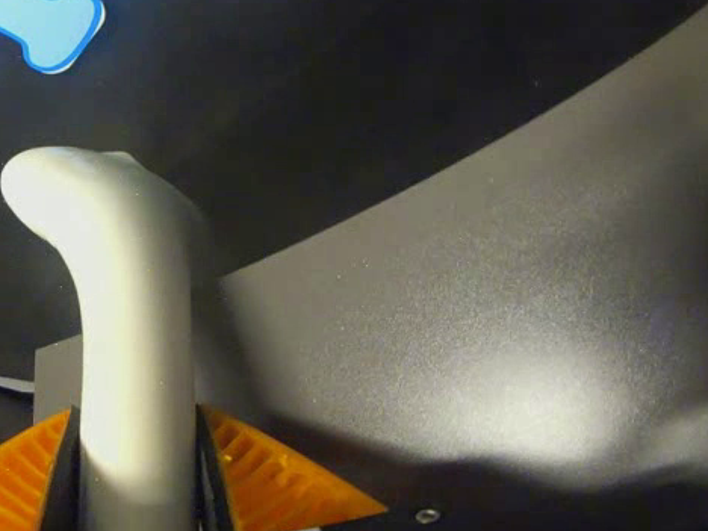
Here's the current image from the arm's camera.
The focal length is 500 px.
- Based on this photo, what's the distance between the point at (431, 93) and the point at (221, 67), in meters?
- 0.212m
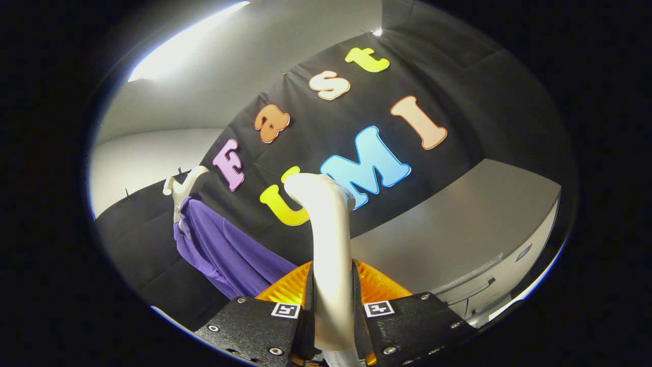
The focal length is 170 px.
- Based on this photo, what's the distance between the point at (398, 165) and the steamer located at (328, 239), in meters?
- 0.670m
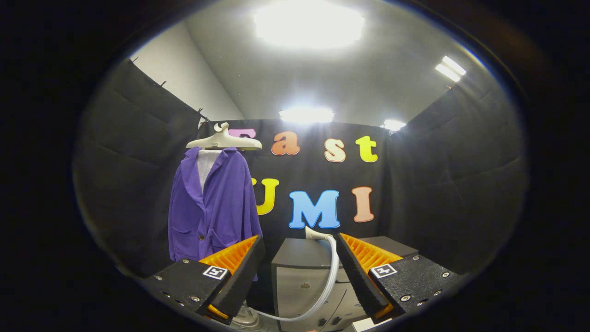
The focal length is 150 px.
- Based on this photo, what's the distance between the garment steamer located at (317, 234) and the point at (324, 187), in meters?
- 0.458m
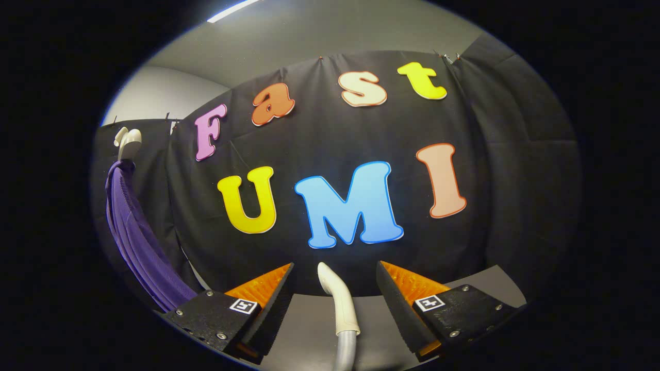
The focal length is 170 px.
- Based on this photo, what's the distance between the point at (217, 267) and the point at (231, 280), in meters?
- 0.103m
